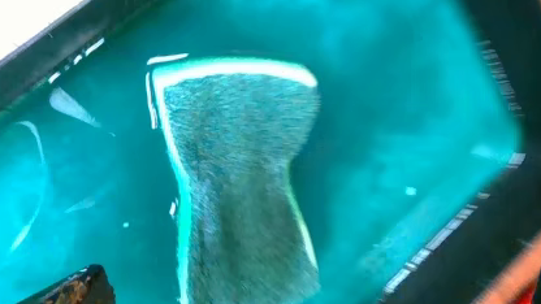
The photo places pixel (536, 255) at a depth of 9.6 inches.
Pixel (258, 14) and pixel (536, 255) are 8.8 inches apart.
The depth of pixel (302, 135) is 6.1 inches.
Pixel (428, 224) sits 8.3 inches from the camera.
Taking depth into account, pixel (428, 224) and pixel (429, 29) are 3.8 inches apart.
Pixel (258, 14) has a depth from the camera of 6.4 inches.
